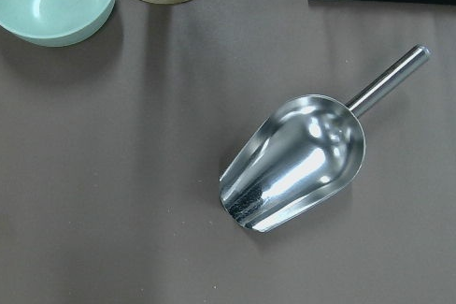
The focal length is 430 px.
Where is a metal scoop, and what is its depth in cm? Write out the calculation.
Location: (306, 152)
Opposite edges: (304, 96), (356, 173)
Size in pixels = sqrt((356 - 304)^2 + (173 - 96)^2) = 93 px
Actual size ≈ 8.8 cm
Depth = focal length * actual size / size in pixels = 430 * 8.8 / 93 = 40.7 cm
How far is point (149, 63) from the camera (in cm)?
46.1
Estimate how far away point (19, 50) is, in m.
0.462
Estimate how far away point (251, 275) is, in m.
0.422
